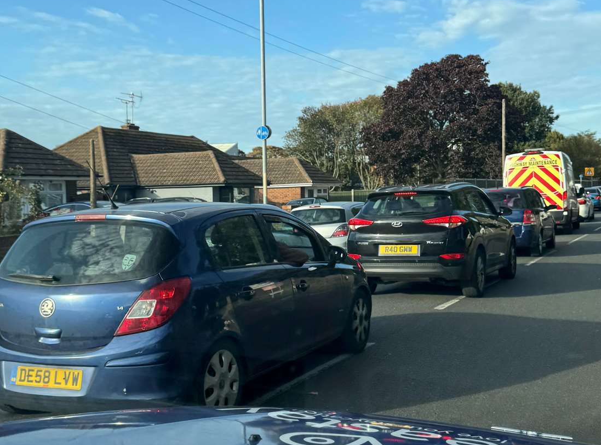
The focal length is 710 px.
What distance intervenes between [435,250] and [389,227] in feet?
2.56

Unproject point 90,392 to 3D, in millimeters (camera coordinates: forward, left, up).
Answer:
(4565, 1358, -1099)

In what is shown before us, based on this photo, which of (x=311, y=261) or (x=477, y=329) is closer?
(x=311, y=261)

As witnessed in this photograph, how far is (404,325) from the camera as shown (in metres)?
8.89

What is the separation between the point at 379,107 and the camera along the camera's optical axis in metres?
70.1

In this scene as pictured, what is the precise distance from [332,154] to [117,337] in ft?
229

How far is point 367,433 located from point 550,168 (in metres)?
25.0

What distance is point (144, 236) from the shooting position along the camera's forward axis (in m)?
4.98

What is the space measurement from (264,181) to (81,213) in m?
17.2

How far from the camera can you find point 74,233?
5124 millimetres

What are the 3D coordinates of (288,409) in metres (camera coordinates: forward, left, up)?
(2.88, 0.05, -0.76)

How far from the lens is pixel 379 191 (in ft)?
36.9

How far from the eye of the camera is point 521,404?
5.58 m

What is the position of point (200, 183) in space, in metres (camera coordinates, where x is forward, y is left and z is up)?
(37.65, 5.25, 2.05)

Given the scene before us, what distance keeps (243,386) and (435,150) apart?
126 feet

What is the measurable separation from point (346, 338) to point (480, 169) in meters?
38.9

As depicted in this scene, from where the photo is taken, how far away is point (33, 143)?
2623 cm

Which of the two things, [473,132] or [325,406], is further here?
[473,132]

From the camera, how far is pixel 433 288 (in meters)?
12.4

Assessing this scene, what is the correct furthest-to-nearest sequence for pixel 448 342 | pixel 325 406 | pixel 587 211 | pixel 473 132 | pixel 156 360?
pixel 473 132 → pixel 587 211 → pixel 448 342 → pixel 325 406 → pixel 156 360

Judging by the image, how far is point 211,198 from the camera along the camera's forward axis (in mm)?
37697

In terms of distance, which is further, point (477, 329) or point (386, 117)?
point (386, 117)

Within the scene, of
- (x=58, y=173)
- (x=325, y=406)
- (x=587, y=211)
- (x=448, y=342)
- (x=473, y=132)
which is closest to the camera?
(x=325, y=406)
